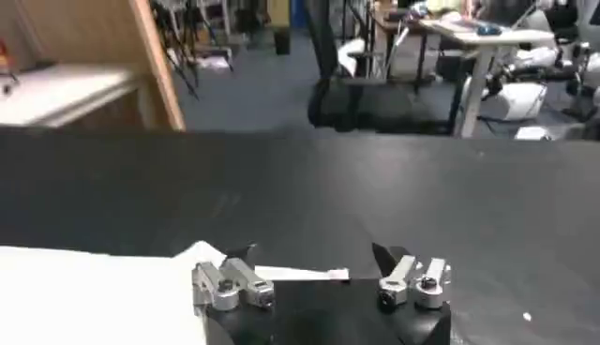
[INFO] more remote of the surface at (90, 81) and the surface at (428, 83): surface at (428, 83)
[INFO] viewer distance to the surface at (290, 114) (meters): 2.96
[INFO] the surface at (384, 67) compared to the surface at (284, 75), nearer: surface at (384, 67)
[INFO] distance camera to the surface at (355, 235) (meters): 0.34
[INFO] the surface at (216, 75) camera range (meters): 4.18
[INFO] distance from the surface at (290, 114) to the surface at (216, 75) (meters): 1.80
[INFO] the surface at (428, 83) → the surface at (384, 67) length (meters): 1.57
